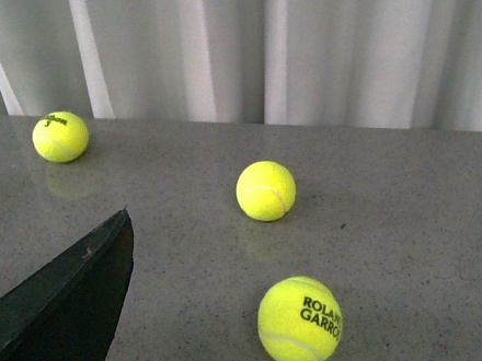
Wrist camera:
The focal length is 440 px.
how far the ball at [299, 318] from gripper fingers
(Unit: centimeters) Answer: roughly 25.6 cm
